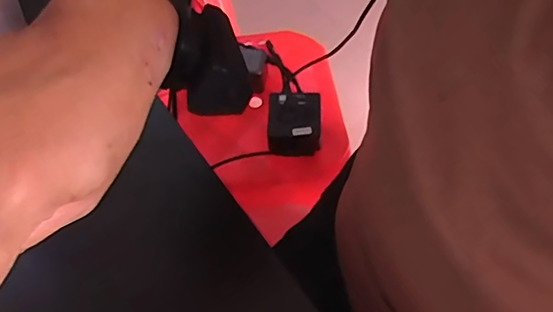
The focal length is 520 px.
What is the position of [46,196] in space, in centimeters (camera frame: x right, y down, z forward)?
(-8.2, 1.4, 18.3)

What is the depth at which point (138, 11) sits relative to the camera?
0.229 m

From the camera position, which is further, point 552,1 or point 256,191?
point 256,191

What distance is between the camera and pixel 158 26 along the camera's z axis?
23.4 centimetres

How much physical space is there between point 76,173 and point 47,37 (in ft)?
0.195

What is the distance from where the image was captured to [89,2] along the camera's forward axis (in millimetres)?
222

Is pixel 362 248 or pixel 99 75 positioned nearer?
pixel 99 75

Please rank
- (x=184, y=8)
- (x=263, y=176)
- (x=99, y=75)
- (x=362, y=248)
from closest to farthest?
(x=99, y=75) → (x=184, y=8) → (x=362, y=248) → (x=263, y=176)

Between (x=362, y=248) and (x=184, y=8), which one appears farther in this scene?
(x=362, y=248)

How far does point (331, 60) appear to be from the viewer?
2.460 ft

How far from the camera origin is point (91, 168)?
198 mm

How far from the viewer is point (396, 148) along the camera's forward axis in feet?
0.888

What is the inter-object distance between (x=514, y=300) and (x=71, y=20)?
0.725 ft

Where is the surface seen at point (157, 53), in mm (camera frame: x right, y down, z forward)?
(-53, -46, 231)

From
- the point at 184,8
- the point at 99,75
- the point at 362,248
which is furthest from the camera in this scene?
the point at 362,248

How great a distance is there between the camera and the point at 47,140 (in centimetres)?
18.5

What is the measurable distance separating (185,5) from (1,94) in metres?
0.098

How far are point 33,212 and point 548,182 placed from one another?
0.191 meters

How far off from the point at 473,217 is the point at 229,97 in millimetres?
134

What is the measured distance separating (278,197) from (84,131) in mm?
547

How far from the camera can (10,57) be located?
19.6cm

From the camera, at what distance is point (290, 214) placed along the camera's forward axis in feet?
2.437

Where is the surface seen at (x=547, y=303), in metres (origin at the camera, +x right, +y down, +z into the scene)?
(0.105, 0.057, 0.201)
